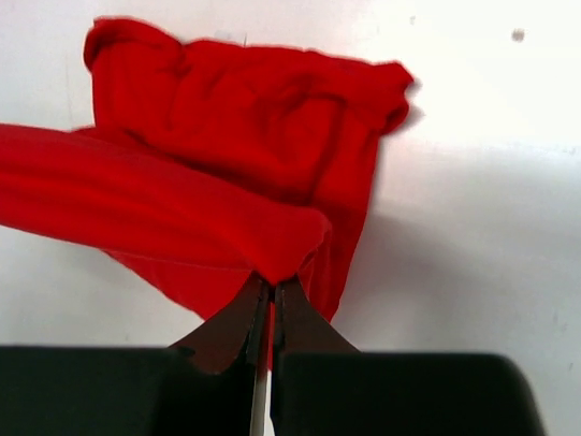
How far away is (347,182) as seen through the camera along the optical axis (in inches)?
10.05

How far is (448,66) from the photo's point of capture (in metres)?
0.231

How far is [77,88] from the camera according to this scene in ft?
1.181

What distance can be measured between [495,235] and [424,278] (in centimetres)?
4.8

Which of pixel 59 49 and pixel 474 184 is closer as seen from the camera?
pixel 474 184

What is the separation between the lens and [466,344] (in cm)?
24.9

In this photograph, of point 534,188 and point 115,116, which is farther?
point 115,116

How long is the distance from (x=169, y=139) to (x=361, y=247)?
0.501 ft

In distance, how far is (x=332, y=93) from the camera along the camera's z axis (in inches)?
9.81

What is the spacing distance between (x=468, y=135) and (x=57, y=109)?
0.341m

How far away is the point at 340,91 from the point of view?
9.65 inches

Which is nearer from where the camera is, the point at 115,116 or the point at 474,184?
the point at 474,184

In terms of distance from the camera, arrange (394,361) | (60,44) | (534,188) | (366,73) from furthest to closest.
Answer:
(60,44)
(366,73)
(534,188)
(394,361)

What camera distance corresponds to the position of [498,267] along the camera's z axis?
0.772 feet

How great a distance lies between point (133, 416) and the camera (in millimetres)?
30

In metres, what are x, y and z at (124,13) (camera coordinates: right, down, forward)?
(-0.128, -0.157, 0.325)

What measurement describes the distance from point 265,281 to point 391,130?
6.21 inches

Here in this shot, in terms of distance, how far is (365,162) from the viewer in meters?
0.253

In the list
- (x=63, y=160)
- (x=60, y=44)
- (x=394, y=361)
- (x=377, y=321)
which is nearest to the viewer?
(x=394, y=361)

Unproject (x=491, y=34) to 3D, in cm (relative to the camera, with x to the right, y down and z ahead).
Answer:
(10.6, -9.6, 22.0)

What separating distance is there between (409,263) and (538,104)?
11.1 cm

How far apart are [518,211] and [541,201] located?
12mm

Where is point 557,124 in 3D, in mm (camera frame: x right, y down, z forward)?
(137, -48, 213)
